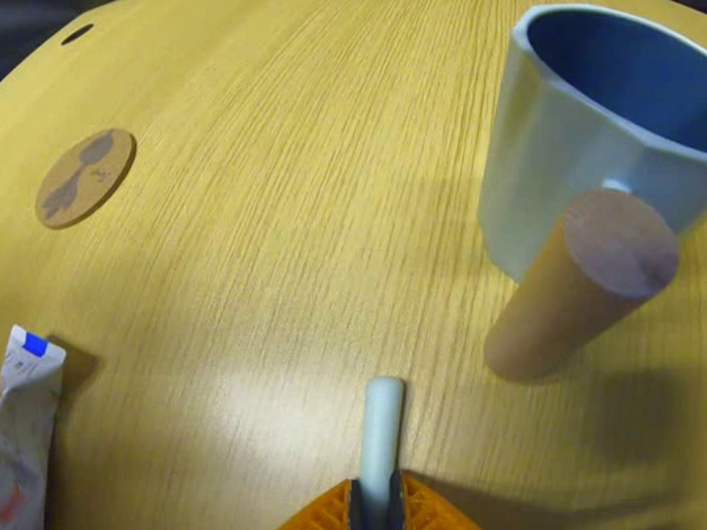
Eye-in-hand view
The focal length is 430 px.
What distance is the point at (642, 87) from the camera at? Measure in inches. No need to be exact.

5 inches

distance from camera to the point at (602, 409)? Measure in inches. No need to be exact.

5 inches

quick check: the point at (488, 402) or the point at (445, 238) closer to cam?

The point at (488, 402)

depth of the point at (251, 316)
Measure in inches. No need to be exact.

7 inches

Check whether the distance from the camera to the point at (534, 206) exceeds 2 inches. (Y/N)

Y

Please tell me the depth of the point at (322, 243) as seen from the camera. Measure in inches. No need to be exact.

7 inches

